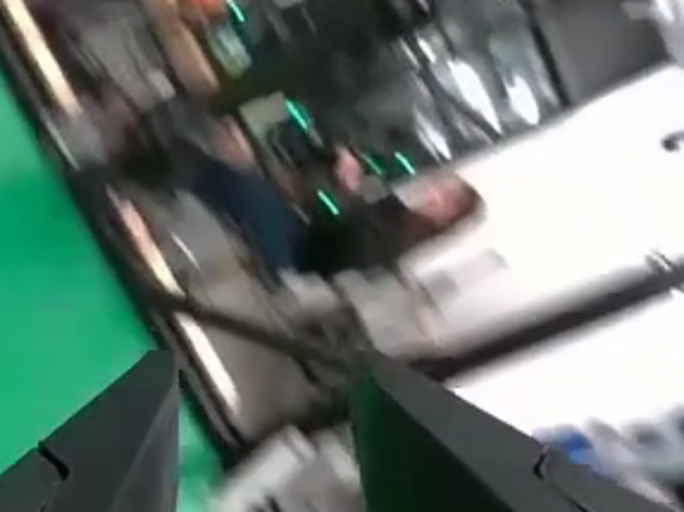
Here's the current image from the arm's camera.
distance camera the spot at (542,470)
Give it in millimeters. 75 millimeters
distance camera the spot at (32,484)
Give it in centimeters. 6.4 centimeters
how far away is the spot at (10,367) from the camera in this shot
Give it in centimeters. 54.4 centimeters
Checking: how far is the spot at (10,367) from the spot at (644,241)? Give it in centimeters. 447.1 centimeters
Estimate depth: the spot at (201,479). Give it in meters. 0.822 meters
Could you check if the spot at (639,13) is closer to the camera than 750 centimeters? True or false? true
